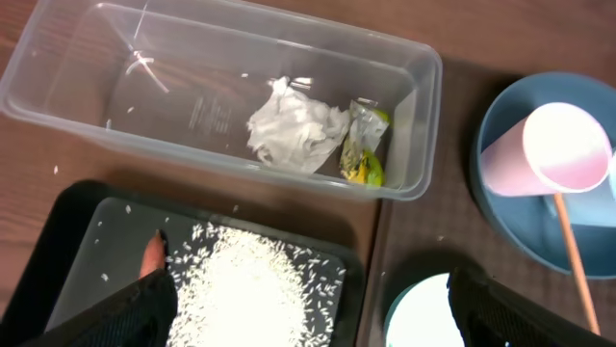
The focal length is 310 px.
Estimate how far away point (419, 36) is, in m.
0.375
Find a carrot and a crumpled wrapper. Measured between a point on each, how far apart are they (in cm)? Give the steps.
Carrot: pixel (153, 255), depth ≈ 27.9 cm
Crumpled wrapper: pixel (298, 130), depth ≈ 25.2 cm
Offset across the image ≈ 17.0 cm
Depth offset = 27.9 − 25.2 = 2.7 cm
Distance = √(offset across the image² + depth offset²) = √(17.0² + 2.7²) = 17.2 cm
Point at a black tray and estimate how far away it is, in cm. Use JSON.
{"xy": [86, 222], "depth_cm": 29.2}
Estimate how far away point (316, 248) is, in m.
0.300
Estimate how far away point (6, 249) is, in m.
0.286
